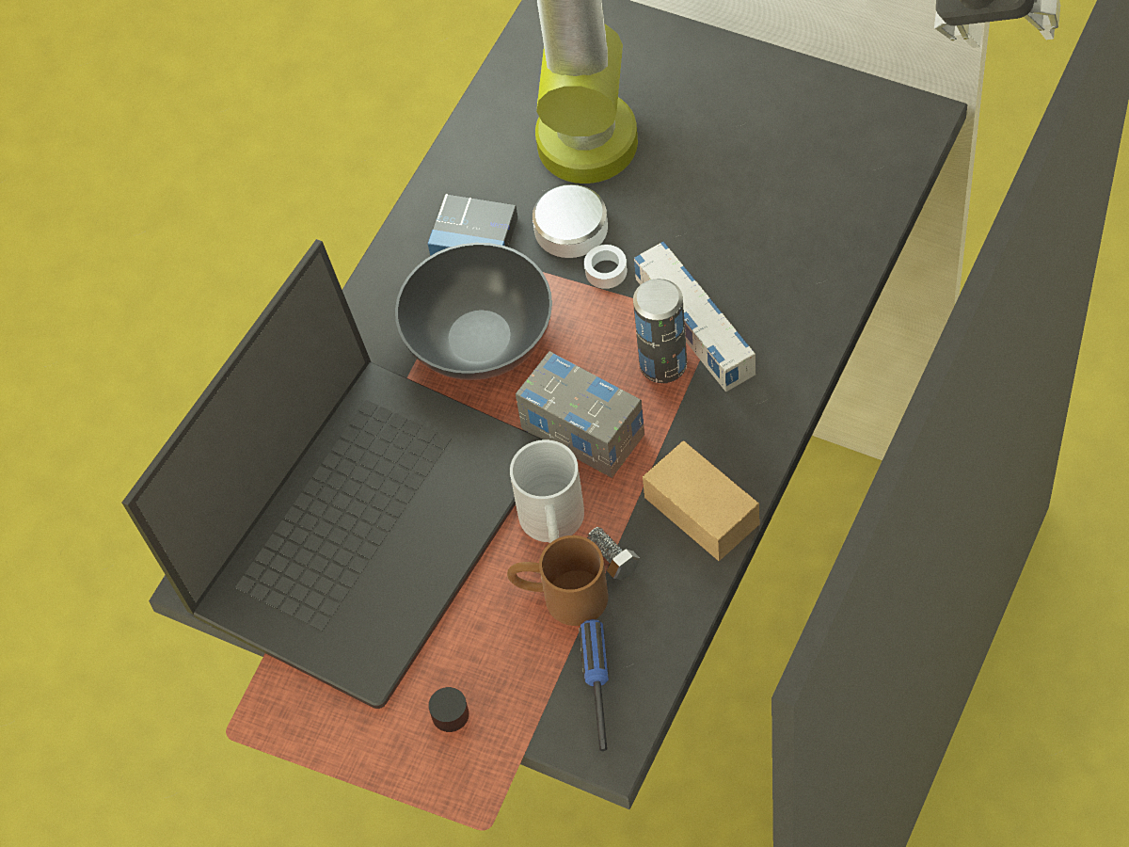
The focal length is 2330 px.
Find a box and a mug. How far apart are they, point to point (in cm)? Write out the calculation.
Box: at (701, 320), depth: about 256.7 cm
Mug: at (547, 490), depth: about 251.5 cm
Gap in the image plane: about 25.1 cm
Depth gap = 256.7 - 251.5 = 5.2 cm
Total distance = sqrt(gap in the image plane^2 + depth gap^2) = sqrt(25.1^2 + 5.2^2) = 25.6 cm
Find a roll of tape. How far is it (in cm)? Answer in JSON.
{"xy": [604, 255], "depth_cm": 266.6}
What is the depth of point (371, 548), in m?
2.485
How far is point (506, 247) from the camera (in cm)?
261.7
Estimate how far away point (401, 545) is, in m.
2.485
